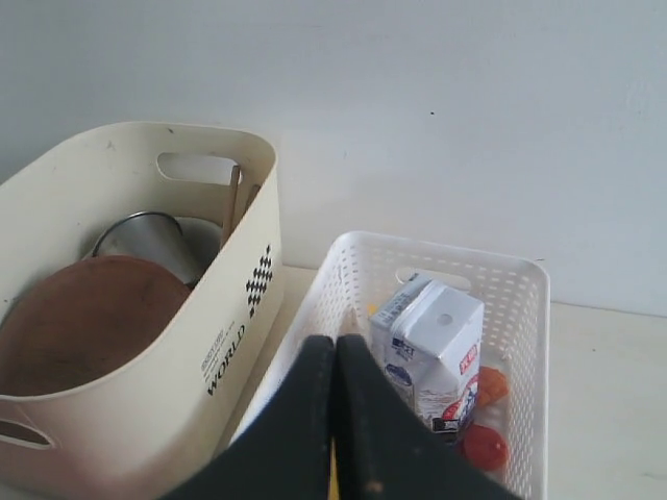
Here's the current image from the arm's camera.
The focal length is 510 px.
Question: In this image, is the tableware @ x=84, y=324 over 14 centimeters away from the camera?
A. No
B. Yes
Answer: B

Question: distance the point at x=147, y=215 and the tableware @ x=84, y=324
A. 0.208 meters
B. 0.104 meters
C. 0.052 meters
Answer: B

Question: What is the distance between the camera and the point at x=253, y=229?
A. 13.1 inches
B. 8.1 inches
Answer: A

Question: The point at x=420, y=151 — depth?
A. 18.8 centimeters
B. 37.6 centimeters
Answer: B

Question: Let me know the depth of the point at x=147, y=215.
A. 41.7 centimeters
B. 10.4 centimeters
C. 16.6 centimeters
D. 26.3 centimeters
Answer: A

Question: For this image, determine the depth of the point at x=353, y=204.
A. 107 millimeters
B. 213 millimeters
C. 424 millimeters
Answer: C

